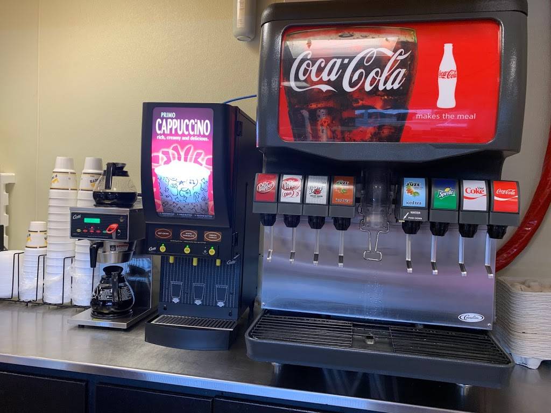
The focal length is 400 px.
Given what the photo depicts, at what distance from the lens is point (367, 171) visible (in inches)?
44.4

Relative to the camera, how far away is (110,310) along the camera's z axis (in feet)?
4.80

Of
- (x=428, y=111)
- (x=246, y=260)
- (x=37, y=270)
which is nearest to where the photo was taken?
(x=428, y=111)

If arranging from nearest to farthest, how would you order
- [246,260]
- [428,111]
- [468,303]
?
[428,111] < [468,303] < [246,260]

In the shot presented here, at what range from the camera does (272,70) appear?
1.02 meters

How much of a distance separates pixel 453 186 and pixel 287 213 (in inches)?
16.6

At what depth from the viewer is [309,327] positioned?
1128 mm

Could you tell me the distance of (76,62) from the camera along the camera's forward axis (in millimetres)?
1941

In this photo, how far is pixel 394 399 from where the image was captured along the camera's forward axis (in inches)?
39.3

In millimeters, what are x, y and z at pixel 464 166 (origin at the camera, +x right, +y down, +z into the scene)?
(520, -109, 1104)

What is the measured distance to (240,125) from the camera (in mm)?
1281

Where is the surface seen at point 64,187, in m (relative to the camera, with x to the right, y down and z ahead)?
(-0.88, -0.08, 1.68)

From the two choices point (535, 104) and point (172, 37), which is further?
point (172, 37)

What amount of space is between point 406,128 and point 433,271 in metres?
0.40

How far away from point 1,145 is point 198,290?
56.3 inches

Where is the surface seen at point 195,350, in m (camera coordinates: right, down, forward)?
(-0.25, 0.45, 1.26)

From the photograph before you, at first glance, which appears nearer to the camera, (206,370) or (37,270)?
(206,370)

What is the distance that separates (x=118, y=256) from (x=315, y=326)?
78 cm

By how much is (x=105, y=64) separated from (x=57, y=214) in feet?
2.47

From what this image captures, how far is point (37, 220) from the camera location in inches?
78.8

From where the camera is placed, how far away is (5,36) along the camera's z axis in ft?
6.61

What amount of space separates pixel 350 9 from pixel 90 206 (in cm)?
122

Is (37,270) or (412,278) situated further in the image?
(37,270)
